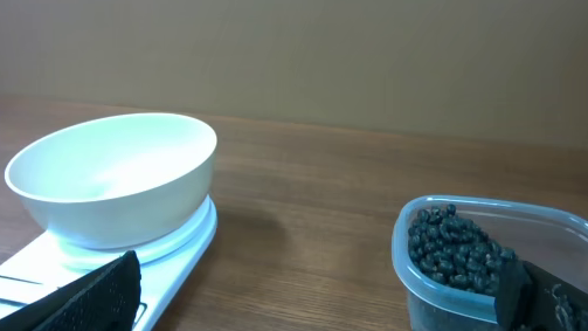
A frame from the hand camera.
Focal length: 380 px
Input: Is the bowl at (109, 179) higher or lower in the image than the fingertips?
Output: higher
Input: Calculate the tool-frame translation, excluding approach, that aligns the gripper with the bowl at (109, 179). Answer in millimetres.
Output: 225 millimetres to the left, 130 millimetres down
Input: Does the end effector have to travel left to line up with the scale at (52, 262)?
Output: yes
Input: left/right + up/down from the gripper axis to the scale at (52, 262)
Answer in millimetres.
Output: 231 millimetres to the left, 155 millimetres down
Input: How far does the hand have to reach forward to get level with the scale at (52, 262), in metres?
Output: 0.171 metres
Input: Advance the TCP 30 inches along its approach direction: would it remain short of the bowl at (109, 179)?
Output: no
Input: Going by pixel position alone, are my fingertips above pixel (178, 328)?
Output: yes
